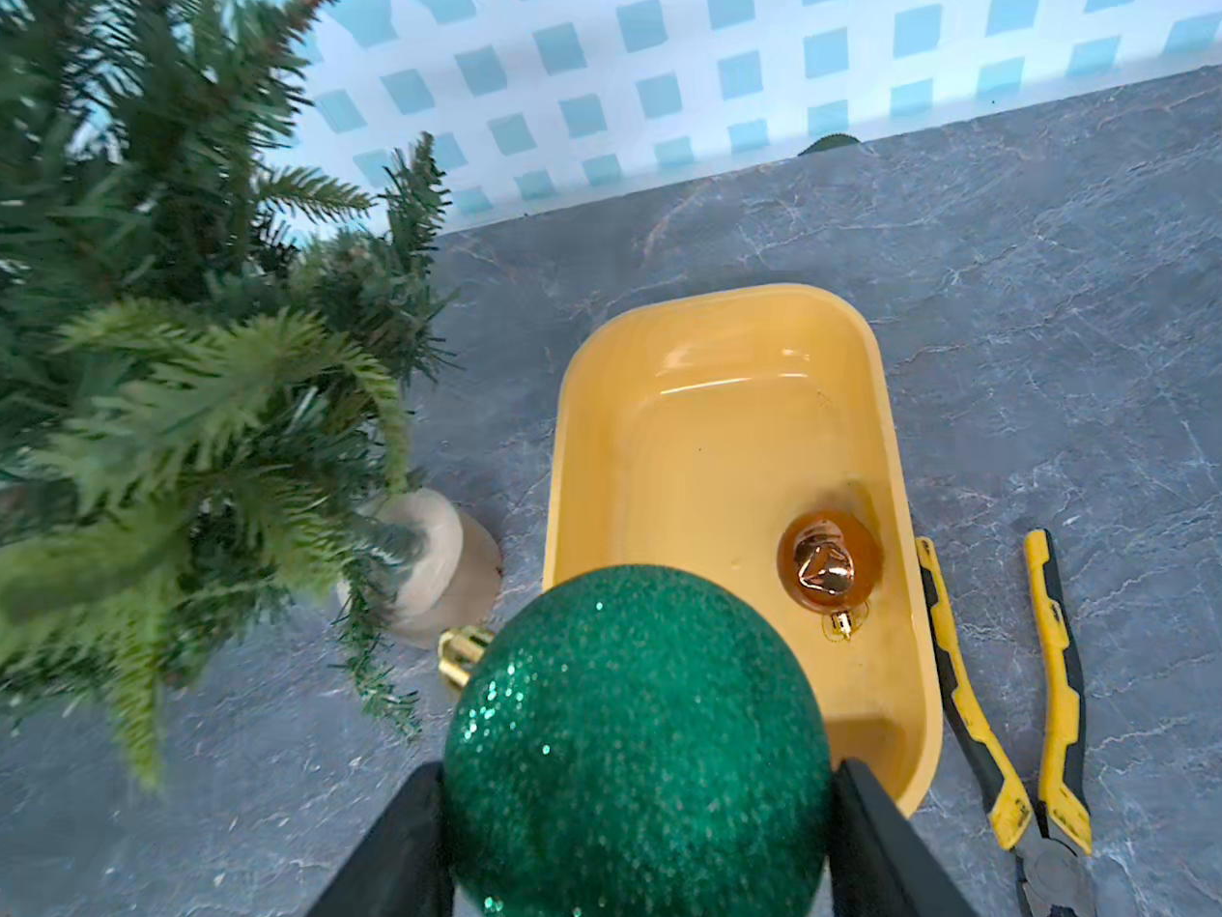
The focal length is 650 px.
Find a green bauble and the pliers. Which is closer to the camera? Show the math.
Green bauble: pixel (639, 746), depth ≈ 7.6 cm
Pliers: pixel (1044, 831), depth ≈ 26.0 cm
Depths: 7.6 < 26.0
Answer: green bauble
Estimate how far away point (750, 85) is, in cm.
47.9
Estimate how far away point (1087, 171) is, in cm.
40.7
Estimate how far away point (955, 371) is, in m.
0.371
